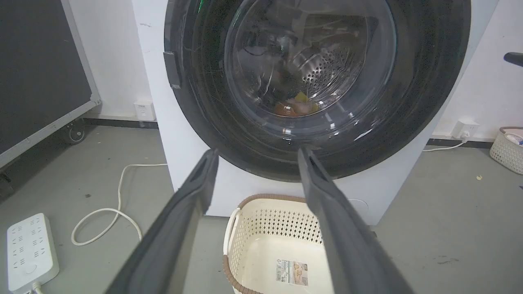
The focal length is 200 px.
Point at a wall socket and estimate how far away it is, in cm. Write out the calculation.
Pixel: (466, 125)
Edges: (459, 139), (470, 120)
Size in the image = √((470 - 459)² + (139 - 120)²) = 22 px
Real size ≈ 11.1 cm
Distance from the camera = focal length · real size / size in the image = 200 · 11.1 / 22 = 100.9 cm
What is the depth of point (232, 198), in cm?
56.4
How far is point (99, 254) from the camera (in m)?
0.527
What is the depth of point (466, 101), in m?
0.938
